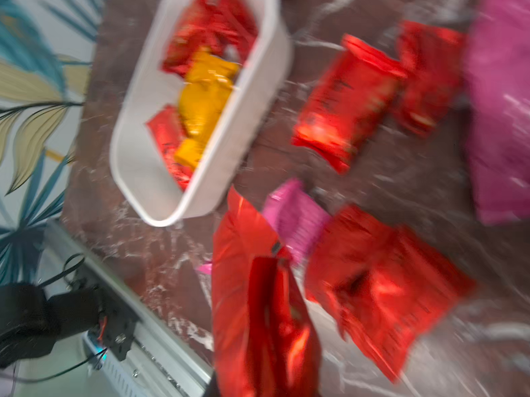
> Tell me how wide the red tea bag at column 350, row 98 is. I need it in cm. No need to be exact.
Approximately 6 cm.
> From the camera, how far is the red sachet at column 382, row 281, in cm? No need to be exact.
Approximately 16 cm.
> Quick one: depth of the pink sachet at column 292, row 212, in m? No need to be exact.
Approximately 0.20 m.
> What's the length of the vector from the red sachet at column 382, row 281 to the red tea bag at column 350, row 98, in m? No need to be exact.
Approximately 0.13 m.
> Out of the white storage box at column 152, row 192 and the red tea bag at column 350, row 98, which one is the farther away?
The white storage box.
